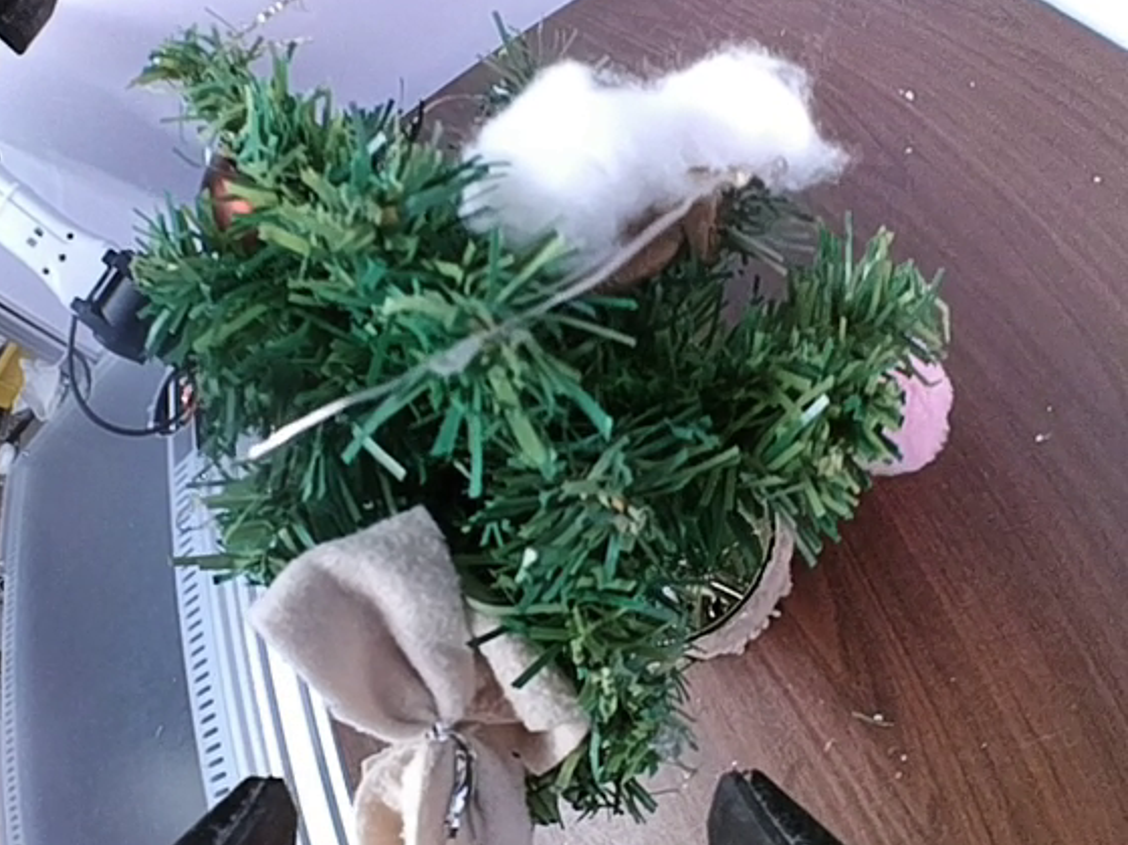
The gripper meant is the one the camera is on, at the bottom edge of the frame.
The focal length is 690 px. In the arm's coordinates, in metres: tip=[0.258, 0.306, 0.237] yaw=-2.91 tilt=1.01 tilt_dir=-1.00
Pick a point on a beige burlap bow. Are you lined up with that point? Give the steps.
Beige burlap bow: pixel (368, 616)
Going straight down, the gripper lands at: (620, 807)
Error right in the image ≈ -0.030 m
Error up in the image ≈ 0.037 m
Image right, in the arm's axes = (cos(yaw), sin(yaw)) = (cos(-2.91), sin(-2.91)) = (-0.973, -0.230)
Image up, in the arm's axes = (-sin(yaw), cos(yaw)) = (0.230, -0.973)
Move = error right × image right + error up × image up = -0.030 × (-0.973, -0.230) + 0.037 × (0.230, -0.973) = (0.038, -0.029) m
Goal = tip + move = (0.258, 0.306) + (0.038, -0.029) = (0.296, 0.277) m
Distance to move = √(0.038² + (-0.029)²) = 0.048 m
Lined up (within 0.02 m)? 0.048 ≥ 0.02, so no
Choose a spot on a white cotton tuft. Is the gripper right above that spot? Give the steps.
White cotton tuft: pixel (588, 154)
Going straight down, the gripper lands at: (620, 807)
Error right in the image ≈ 0.032 m (measured in the arm's xy plane; from this camera angle, the point appears left of the landing spot)
Error up in the image ≈ 0.093 m
Image right, in the arm's axes = (cos(yaw), sin(yaw)) = (cos(-2.91), sin(-2.91)) = (-0.973, -0.230)
Image up, in the arm's axes = (-sin(yaw), cos(yaw)) = (0.230, -0.973)
Move = error right × image right + error up × image up = 0.032 × (-0.973, -0.230) + 0.093 × (0.230, -0.973) = (-0.010, -0.098) m
Goal = tip + move = (0.258, 0.306) + (-0.010, -0.098) = (0.248, 0.208) m
Distance to move = √((-0.010)² + (-0.098)²) = 0.099 m
Lined up (within 0.02 m)? 0.099 ≥ 0.02, so no
